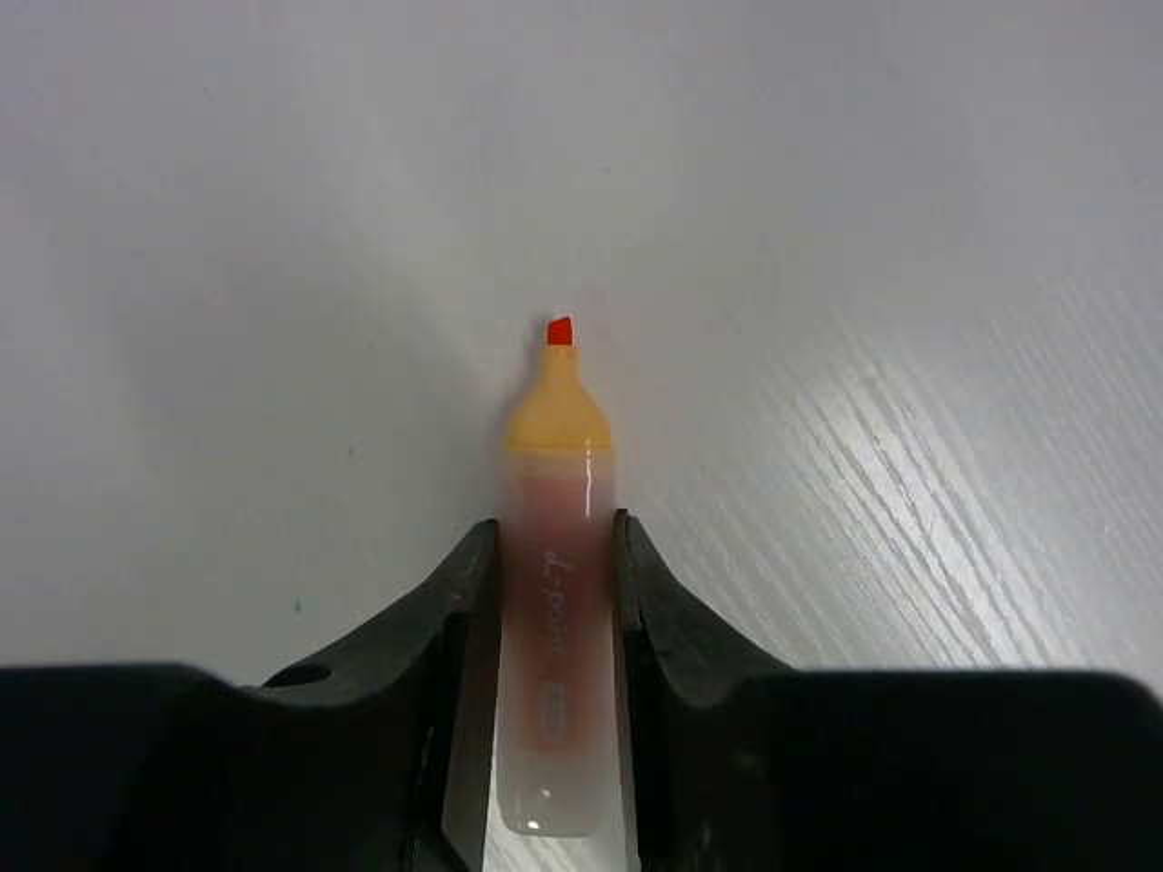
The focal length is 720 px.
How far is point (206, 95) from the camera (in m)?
0.148
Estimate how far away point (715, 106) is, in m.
0.146
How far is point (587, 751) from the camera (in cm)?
14.5
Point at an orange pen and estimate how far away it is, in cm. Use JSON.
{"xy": [555, 685], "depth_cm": 14.2}
